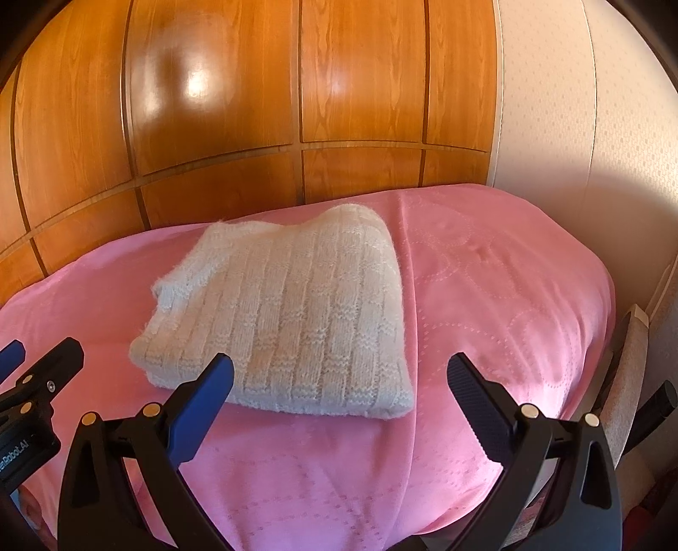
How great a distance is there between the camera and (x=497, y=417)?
63mm

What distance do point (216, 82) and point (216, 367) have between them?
2.072 ft

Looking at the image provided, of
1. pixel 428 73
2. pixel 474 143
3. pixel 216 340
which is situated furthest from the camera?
pixel 474 143

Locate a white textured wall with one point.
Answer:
(593, 127)

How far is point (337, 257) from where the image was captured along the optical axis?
255 mm

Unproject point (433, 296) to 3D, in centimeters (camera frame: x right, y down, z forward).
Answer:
(12.6, 1.3, 32.3)

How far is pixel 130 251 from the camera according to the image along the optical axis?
0.426 m

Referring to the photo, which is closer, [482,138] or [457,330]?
[457,330]

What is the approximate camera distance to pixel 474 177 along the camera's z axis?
38.37 inches

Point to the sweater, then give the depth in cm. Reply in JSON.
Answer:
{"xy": [288, 322], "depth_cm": 20.5}

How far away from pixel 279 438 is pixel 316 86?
2.370 feet

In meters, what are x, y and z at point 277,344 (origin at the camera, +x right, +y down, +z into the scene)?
(-0.045, 0.045, 0.191)

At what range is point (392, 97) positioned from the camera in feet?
2.082

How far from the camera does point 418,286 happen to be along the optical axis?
13.35 inches

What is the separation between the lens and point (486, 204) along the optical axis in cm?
59.1

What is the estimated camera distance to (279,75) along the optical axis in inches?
18.55

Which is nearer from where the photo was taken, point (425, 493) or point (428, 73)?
point (425, 493)

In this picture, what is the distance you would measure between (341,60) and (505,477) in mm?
805

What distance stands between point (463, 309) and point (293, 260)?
21.6cm
